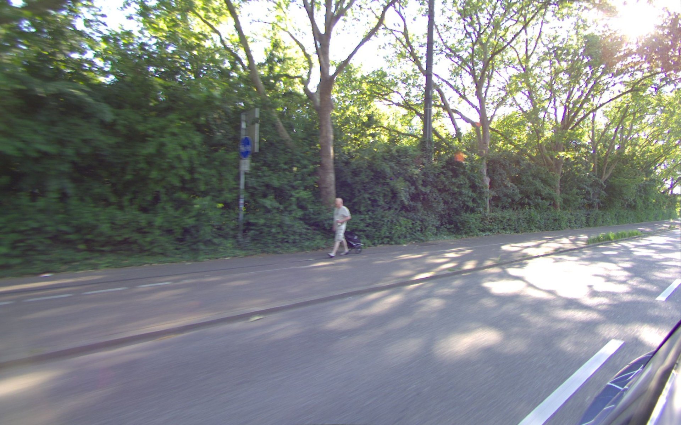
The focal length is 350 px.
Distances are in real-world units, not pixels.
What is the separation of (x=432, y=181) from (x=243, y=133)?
9.30 metres

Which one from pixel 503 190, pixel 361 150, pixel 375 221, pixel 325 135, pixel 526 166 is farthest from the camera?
pixel 526 166

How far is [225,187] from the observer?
934cm

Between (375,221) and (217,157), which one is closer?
(217,157)

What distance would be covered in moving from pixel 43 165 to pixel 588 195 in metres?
36.9

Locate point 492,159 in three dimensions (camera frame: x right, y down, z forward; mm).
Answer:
(9488, -2863, 21274)

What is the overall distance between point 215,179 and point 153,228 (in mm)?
2239

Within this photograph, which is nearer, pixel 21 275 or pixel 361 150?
pixel 21 275

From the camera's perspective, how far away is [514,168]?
20.5 meters

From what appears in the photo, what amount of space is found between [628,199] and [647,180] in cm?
393

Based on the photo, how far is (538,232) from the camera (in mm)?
20544

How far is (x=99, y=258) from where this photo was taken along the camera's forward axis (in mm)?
7505

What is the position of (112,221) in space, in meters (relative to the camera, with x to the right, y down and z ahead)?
(-4.98, 0.29, 7.86)

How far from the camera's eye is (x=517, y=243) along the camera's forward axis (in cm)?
1415

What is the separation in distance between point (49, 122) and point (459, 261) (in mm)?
9991

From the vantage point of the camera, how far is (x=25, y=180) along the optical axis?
6.88 meters

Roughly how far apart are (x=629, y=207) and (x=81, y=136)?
51.3 meters

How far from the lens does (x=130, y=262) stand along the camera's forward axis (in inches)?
301

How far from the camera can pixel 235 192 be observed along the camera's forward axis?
374 inches

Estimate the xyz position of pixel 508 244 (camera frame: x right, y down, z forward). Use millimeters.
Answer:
(6825, 1384, 13925)

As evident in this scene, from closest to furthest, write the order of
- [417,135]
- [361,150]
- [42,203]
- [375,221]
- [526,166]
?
[42,203] → [375,221] → [361,150] → [417,135] → [526,166]

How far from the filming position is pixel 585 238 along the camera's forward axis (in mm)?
17668

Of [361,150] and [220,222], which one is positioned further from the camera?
[361,150]
